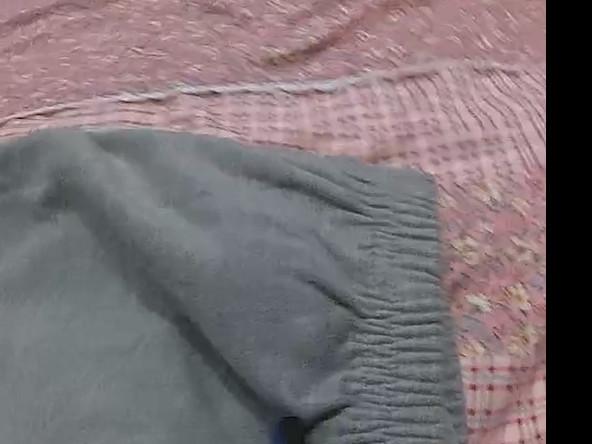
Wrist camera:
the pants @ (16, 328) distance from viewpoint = 5.4 in
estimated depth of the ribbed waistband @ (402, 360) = 4.8 in
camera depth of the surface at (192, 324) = 5.1 in
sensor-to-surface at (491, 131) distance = 8.6 in
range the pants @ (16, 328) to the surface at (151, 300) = 1.8 in
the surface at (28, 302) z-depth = 5.6 in
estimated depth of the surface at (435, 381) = 4.7 in
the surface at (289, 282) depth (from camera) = 5.2 in
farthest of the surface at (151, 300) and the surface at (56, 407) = the surface at (151, 300)
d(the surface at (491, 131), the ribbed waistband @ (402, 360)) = 5.7 in
